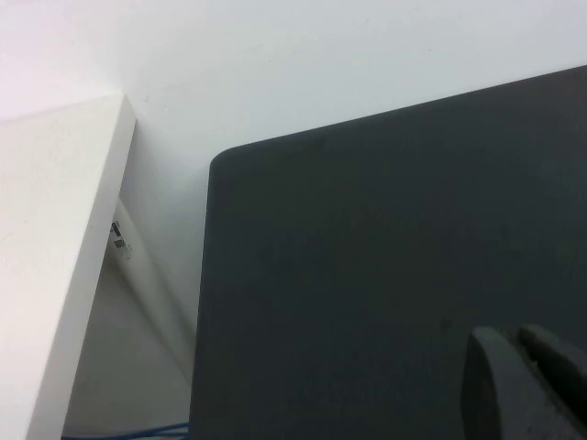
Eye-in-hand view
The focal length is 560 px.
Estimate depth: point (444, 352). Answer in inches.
17 inches from the camera.
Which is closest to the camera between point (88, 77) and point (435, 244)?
Point (435, 244) is closer to the camera.
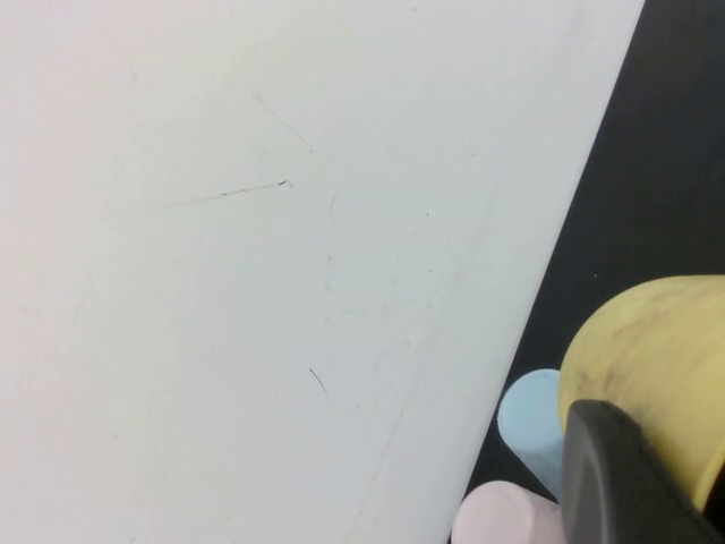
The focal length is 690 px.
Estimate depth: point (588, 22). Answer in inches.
27 inches from the camera.
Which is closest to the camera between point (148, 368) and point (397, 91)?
Point (148, 368) is closer to the camera.
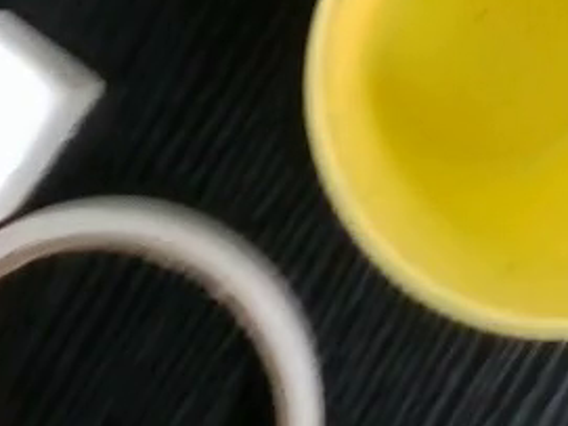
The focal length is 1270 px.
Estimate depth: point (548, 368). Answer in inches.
13 inches from the camera.
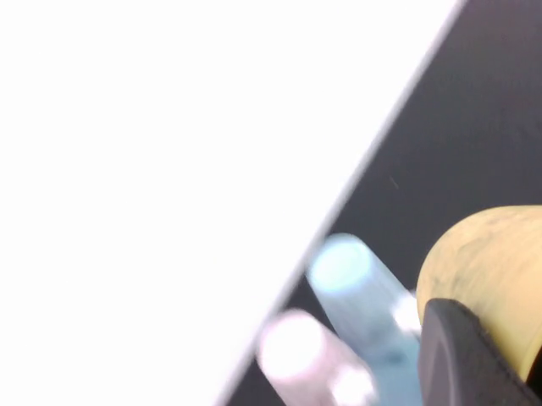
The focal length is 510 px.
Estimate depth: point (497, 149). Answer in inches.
27 inches from the camera.
